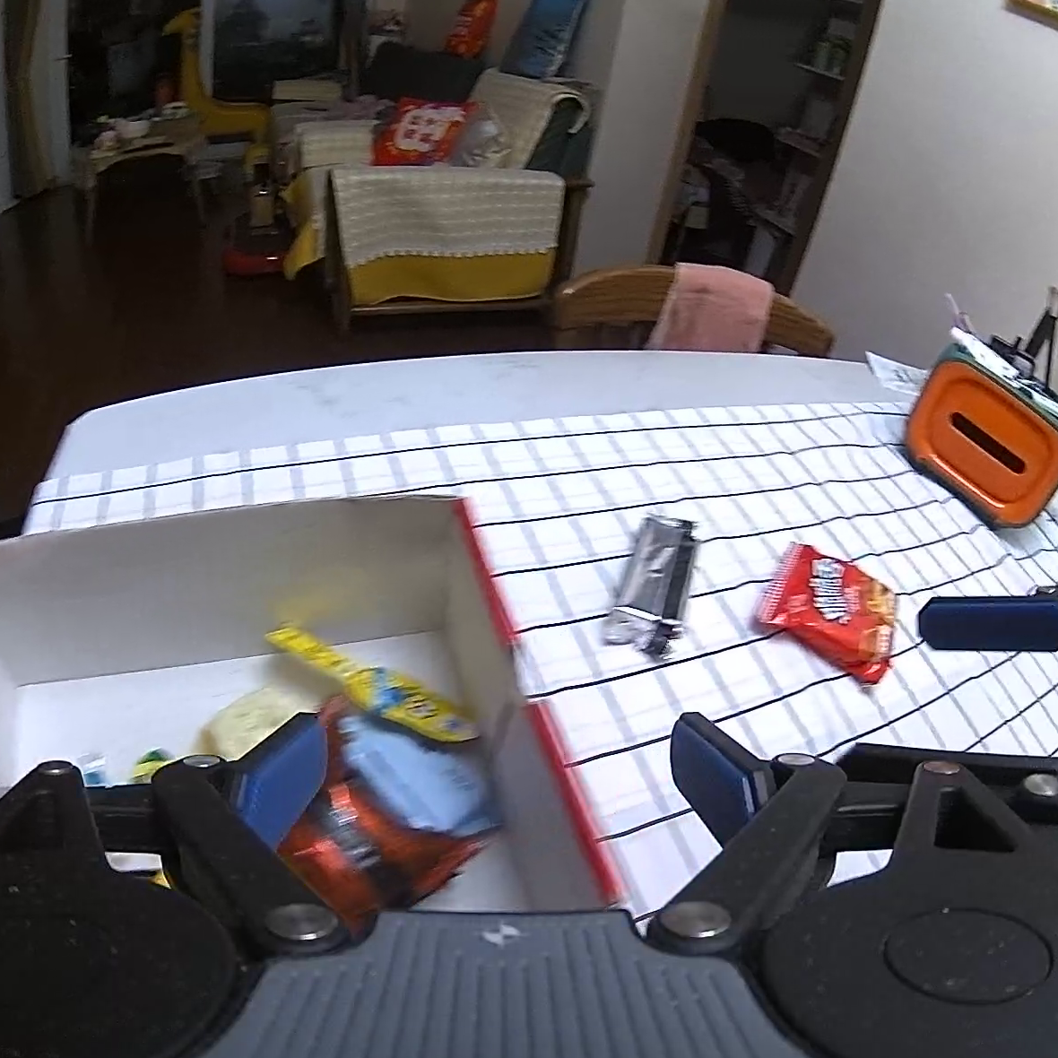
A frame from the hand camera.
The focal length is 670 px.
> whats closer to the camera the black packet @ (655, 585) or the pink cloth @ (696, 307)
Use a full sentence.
Of the black packet @ (655, 585) and the pink cloth @ (696, 307), nearest the camera position is the black packet.
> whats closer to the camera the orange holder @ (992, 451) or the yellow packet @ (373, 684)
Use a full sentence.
Of the orange holder @ (992, 451) and the yellow packet @ (373, 684), nearest the camera position is the yellow packet.
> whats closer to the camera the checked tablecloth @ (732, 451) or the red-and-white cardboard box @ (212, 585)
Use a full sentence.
Of the checked tablecloth @ (732, 451) and the red-and-white cardboard box @ (212, 585), nearest the camera position is the red-and-white cardboard box.
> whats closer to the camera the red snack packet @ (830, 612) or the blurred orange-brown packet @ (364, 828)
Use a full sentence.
Of the red snack packet @ (830, 612) and the blurred orange-brown packet @ (364, 828), nearest the camera position is the blurred orange-brown packet.
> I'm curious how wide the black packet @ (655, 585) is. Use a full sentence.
The black packet @ (655, 585) is approximately 47 mm in width.
